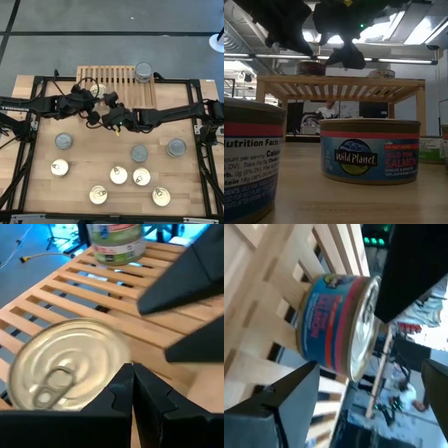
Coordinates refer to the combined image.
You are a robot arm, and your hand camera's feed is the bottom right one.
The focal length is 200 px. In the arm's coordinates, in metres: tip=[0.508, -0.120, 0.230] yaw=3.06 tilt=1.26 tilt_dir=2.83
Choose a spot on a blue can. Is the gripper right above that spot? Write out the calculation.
Blue can: pixel (334, 323)
Where the gripper would land: (271, 348)
Error right in the image ≈ 0.028 m
Error up in the image ≈ 0.008 m
Image right, in the arm's axes = (cos(yaw), sin(yaw)) = (cos(3.06), sin(3.06)) = (-0.997, 0.082)
Image up, in the arm's axes = (-sin(yaw), cos(yaw)) = (-0.082, -0.997)
Move = error right × image right + error up × image up = 0.028 × (-0.997, 0.082) + 0.008 × (-0.082, -0.997) = (-0.029, -0.006) m
Target = tip + move = (0.508, -0.120) + (-0.029, -0.006) = (0.479, -0.126) m
Length of the move = √((-0.029)² + (-0.006)²) = 0.030 m
Lined up (within 0.02 m)? 0.030 ≥ 0.02, so no
